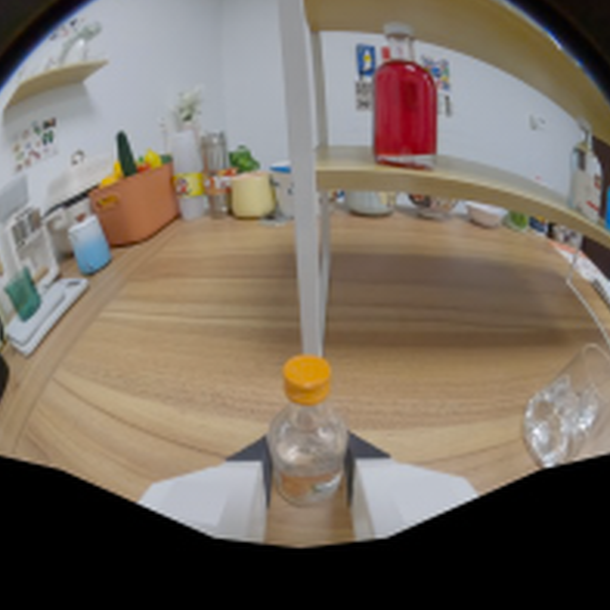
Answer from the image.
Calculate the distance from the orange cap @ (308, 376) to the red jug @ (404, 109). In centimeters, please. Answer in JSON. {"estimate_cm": 13.6}
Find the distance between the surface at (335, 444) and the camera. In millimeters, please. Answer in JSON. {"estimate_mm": 99}
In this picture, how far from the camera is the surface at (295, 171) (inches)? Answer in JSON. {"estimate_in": 4.6}
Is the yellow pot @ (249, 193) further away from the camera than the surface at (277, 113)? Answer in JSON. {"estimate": false}
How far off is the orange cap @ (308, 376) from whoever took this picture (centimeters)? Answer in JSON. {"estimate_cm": 9.0}
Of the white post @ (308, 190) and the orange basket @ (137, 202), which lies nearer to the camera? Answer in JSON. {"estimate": "white post"}
